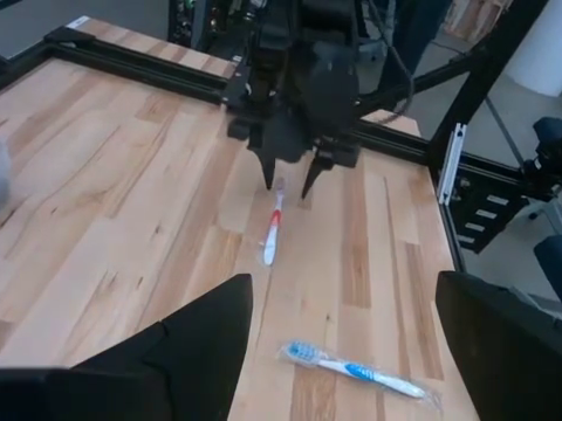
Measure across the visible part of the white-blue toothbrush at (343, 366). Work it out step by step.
Physical size ≈ 16.6 cm
Edge pixels: (286, 347), (428, 394)
Size in pixels = √((428 − 286)² + (394 − 347)²) = 150 px
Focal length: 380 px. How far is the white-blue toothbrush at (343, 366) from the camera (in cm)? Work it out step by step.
Distance = focal length × physical size / size in pixels = 380 × 16.6 / 150 = 42.1 cm
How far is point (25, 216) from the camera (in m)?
0.425
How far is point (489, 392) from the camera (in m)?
0.082
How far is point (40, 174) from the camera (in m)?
0.472
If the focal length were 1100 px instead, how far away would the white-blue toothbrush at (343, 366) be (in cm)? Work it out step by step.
Distance = focal length × physical size / size in pixels = 1100 × 16.6 / 150 = 121.7 cm
